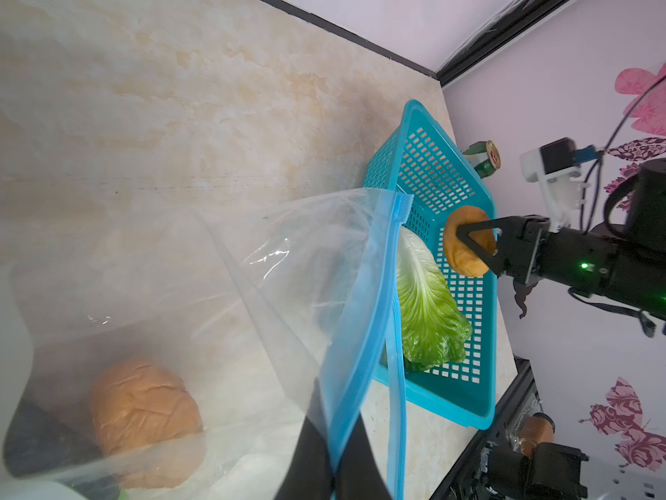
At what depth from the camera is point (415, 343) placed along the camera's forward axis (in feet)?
1.107

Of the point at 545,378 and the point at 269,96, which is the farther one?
the point at 545,378

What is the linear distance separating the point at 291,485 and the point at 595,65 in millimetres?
819

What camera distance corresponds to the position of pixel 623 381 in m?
0.593

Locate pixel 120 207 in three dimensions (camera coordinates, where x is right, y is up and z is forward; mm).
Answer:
(-186, 35, 239)

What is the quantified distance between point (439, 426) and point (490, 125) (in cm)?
64.2

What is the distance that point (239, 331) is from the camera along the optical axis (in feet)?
0.942

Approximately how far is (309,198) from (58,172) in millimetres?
241

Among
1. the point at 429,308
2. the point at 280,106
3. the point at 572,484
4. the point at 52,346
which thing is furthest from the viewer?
the point at 572,484

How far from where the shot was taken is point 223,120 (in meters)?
0.313

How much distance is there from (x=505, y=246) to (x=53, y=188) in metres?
0.430

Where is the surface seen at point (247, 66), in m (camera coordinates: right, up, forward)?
(-0.109, 0.219, 0.345)

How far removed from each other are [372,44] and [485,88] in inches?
12.92

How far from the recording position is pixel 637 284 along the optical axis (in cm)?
25.2

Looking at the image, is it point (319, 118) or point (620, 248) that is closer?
point (620, 248)

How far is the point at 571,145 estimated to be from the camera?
0.295 meters

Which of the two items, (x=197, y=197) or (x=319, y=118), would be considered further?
(x=319, y=118)

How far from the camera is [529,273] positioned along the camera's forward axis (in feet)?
0.989

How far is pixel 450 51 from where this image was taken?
68.0 cm

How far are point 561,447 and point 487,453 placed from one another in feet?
0.364

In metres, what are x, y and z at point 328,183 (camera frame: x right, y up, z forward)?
(-0.007, 0.091, 0.400)

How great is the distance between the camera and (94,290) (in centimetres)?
22.0

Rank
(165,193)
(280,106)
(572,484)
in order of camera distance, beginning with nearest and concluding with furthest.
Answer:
(165,193), (280,106), (572,484)
